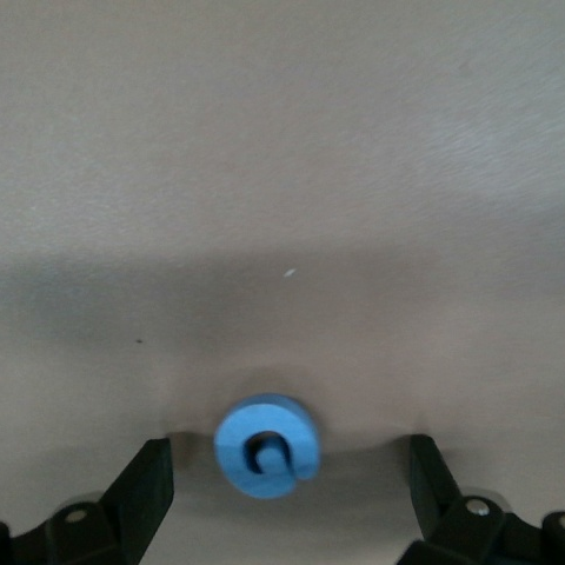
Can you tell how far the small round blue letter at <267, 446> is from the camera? The range from the camera to the small round blue letter at <267, 446> is 14.3 cm.
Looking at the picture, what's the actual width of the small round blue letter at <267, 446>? A grasp on the small round blue letter at <267, 446> requires a jaw opening of about 3.3 cm.
